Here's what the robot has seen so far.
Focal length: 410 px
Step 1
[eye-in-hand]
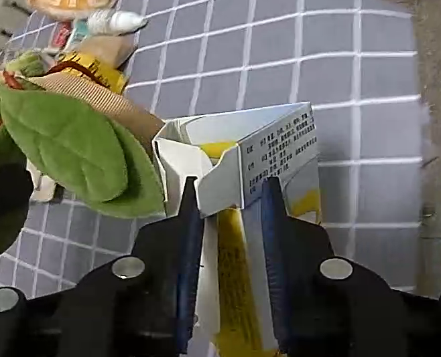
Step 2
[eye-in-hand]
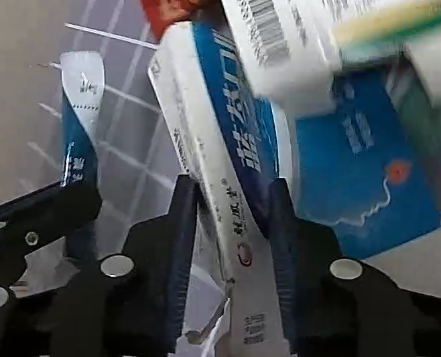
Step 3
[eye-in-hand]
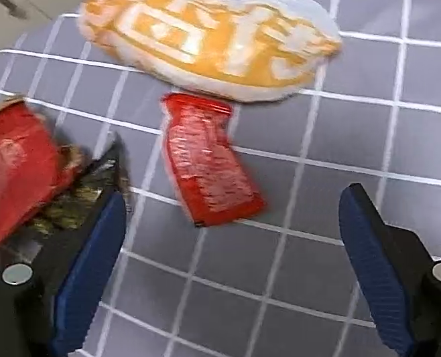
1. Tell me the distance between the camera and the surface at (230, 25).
17.6 centimetres.
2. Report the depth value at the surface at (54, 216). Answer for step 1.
34.5 centimetres.
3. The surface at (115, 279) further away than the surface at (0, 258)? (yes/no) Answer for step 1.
No.
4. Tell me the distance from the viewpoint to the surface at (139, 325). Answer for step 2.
7.4 centimetres.
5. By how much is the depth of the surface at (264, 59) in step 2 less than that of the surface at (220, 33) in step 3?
5.3 centimetres.
